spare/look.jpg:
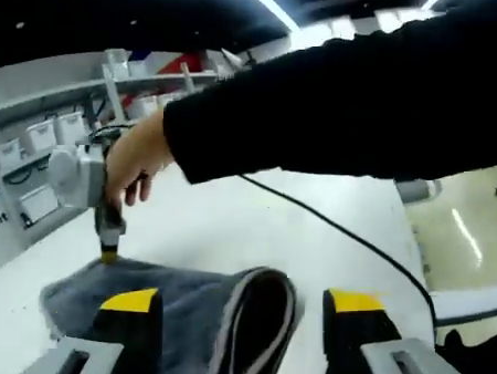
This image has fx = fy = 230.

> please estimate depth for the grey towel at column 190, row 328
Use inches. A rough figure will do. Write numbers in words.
six inches
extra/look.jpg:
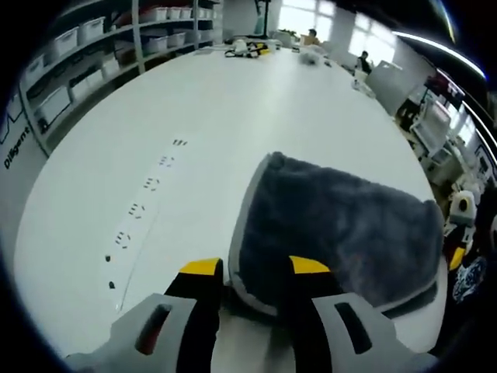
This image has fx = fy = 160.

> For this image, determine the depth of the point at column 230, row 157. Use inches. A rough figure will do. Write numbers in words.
nine inches
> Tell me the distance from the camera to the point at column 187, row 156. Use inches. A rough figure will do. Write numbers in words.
nine inches
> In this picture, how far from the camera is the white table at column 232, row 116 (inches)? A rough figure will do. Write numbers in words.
twelve inches
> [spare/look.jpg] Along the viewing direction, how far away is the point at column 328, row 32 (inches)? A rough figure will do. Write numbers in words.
one hundred eighty inches
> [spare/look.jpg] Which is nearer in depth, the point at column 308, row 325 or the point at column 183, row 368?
the point at column 183, row 368
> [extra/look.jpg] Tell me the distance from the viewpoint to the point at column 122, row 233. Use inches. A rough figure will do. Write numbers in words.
six inches
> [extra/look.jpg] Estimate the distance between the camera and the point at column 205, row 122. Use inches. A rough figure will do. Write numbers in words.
eleven inches
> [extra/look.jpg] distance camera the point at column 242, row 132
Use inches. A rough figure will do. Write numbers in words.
eleven inches
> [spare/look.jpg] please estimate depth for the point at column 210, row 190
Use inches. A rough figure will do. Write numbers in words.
twenty-five inches
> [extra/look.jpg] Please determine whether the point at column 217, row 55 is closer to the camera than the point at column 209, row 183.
no
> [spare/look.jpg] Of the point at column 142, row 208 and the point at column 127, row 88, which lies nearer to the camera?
the point at column 142, row 208
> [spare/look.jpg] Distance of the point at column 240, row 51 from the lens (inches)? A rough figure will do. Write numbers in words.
two hundred nineteen inches
